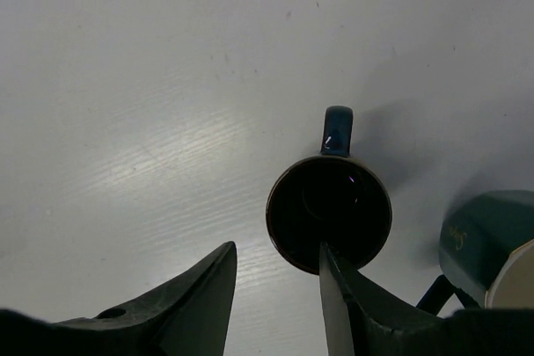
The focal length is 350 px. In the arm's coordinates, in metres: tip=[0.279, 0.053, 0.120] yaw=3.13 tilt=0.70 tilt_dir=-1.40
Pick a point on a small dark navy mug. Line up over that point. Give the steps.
Small dark navy mug: pixel (327, 198)
Where the gripper would land: (299, 214)
Error right in the image ~ 0.017 m
Error up in the image ~ 0.008 m
Image right, in the arm's axes = (cos(yaw), sin(yaw)) = (cos(3.13), sin(3.13)) = (-1.000, 0.012)
Image up, in the arm's axes = (-sin(yaw), cos(yaw)) = (-0.012, -1.000)
Move = error right * image right + error up * image up = 0.017 * (-1.000, 0.012) + 0.008 * (-0.012, -1.000) = (-0.017, -0.008) m
New position = tip + move = (0.279, 0.053) + (-0.017, -0.008) = (0.262, 0.045) m
Length of the move = sqrt((-0.017)**2 + (-0.008)**2) = 0.019 m
Lined up before the move (within 0.02 m)? 0.019 < 0.02, so yes
